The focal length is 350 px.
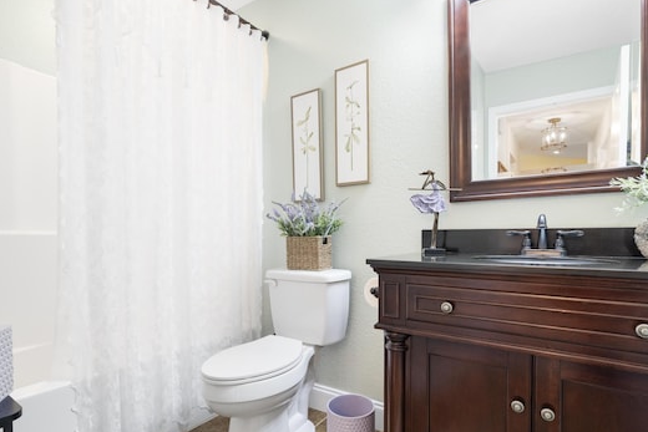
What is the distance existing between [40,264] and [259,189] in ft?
4.36

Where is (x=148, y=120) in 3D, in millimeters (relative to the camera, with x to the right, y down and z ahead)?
(-793, -432, 1633)

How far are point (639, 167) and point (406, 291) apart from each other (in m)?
0.93

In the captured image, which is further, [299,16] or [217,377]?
[299,16]

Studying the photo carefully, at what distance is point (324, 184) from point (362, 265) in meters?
0.52

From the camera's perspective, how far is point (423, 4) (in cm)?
170

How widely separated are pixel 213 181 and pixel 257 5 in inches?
50.8

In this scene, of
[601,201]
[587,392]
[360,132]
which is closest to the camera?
[587,392]

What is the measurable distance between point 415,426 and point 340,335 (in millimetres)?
693

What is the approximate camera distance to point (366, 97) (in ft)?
6.13

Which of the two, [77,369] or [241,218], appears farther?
[241,218]

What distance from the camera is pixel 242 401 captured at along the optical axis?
4.23 ft

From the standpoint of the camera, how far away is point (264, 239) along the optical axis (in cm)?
228

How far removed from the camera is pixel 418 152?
171cm

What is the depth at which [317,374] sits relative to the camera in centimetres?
202

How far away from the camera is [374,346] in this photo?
5.86 feet

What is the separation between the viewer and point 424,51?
1.70m

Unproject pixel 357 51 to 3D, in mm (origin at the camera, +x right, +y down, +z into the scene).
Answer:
(180, -879, 1926)

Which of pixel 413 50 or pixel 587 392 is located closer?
pixel 587 392

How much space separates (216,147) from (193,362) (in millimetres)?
1135

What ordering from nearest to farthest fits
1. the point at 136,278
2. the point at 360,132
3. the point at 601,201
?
1. the point at 601,201
2. the point at 136,278
3. the point at 360,132

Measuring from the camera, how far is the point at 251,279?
6.82 ft

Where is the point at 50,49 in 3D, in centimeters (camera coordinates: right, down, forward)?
(-152, -92, 203)
